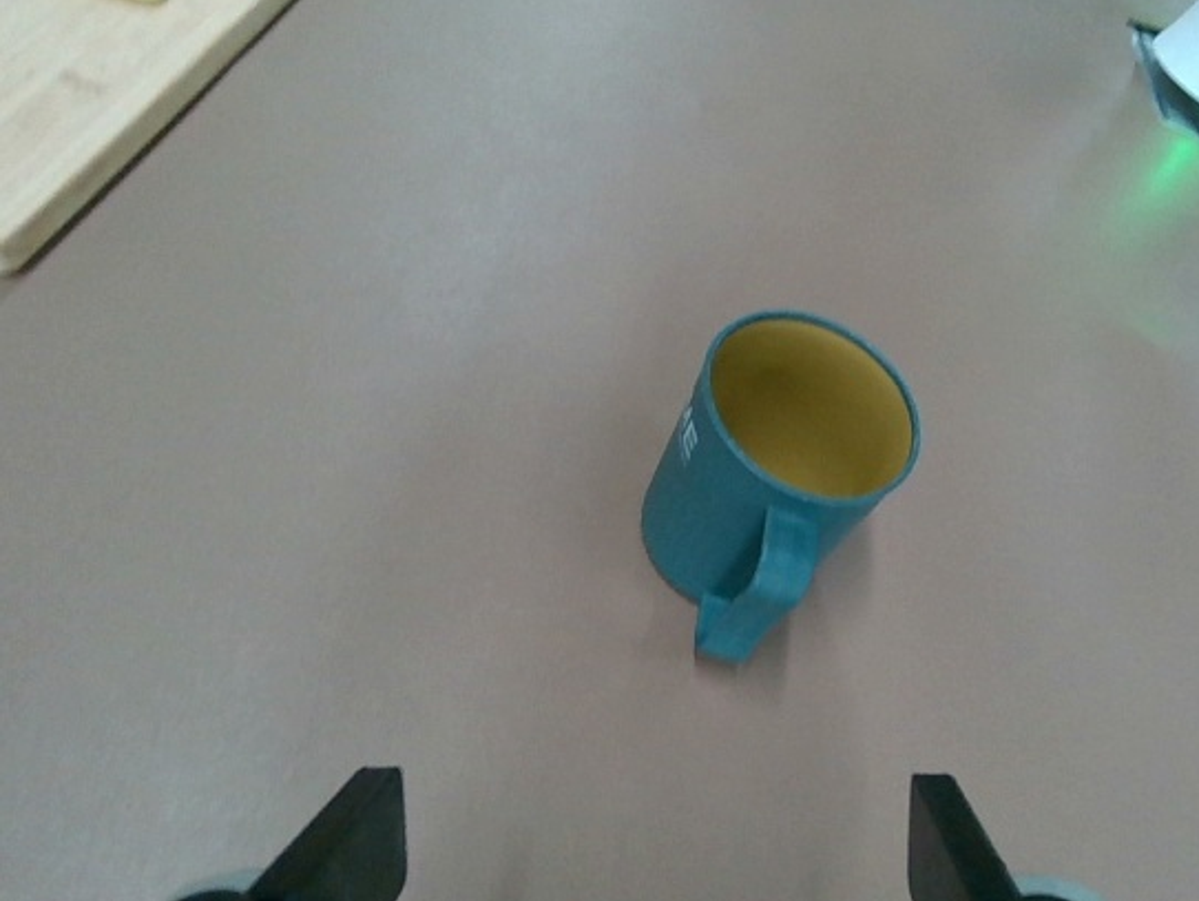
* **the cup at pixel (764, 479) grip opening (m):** 0.070
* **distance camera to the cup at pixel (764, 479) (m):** 0.268
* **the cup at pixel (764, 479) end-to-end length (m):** 0.118
